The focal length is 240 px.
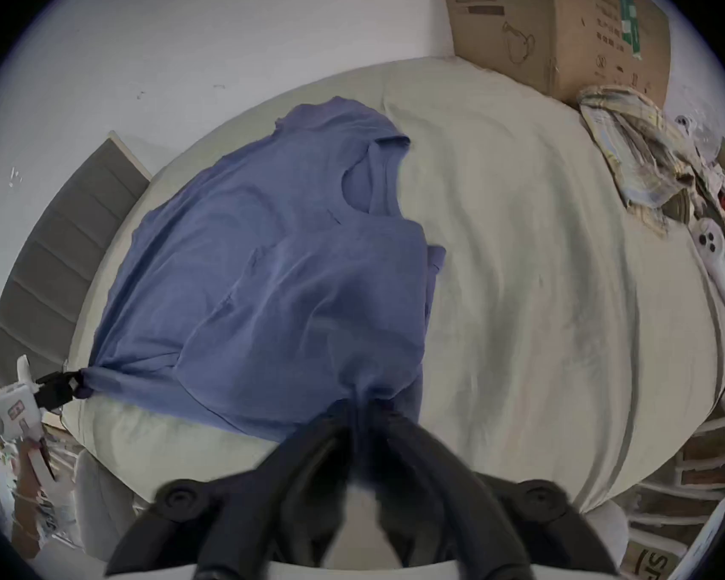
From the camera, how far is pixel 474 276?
16.3 cm

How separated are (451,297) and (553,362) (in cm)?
8.4

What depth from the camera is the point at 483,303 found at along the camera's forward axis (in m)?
0.152

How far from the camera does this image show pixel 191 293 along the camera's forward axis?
235mm

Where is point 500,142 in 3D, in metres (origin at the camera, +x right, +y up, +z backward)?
(0.172, 0.187, -0.236)

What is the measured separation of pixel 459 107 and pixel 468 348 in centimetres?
39.0

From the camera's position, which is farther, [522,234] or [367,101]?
[367,101]

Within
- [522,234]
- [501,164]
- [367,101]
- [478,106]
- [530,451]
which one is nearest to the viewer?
[530,451]

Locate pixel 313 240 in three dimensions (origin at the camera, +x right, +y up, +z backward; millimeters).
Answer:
(-43, 43, -206)

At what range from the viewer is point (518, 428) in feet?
0.358

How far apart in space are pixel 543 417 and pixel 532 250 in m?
0.124

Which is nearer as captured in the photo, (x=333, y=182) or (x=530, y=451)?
(x=530, y=451)

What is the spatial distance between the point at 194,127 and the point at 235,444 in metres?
1.206

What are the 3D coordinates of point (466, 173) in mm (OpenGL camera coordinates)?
(107, 121, -217)

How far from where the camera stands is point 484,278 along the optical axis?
0.160 m

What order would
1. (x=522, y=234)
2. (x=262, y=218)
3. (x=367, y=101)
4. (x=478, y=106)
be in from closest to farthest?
(x=522, y=234)
(x=262, y=218)
(x=478, y=106)
(x=367, y=101)

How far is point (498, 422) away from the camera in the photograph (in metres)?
0.114

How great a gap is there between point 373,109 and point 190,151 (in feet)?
2.687

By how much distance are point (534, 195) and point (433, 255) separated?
0.432 feet

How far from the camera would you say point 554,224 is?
166 millimetres

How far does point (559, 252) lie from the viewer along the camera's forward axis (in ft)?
0.502

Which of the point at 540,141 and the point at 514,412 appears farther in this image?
the point at 540,141

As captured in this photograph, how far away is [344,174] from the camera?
0.260m
